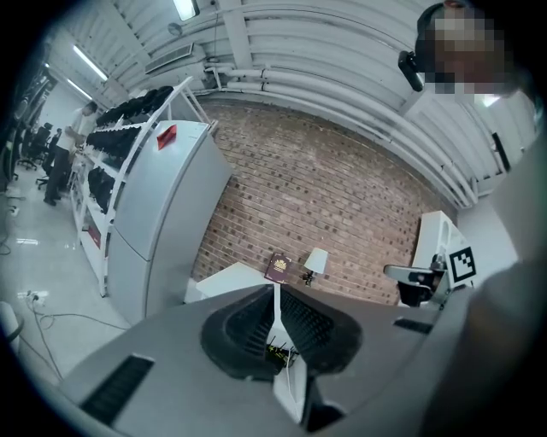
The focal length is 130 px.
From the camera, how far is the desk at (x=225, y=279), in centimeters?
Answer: about 69.3 cm
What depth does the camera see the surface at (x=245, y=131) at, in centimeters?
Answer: about 125.1 cm
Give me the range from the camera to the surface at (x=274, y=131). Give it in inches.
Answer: about 48.5 in
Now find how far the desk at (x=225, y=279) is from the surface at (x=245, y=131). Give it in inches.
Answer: about 56.6 in
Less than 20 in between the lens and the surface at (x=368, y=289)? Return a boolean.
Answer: false
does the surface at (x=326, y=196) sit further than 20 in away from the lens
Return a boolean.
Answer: true
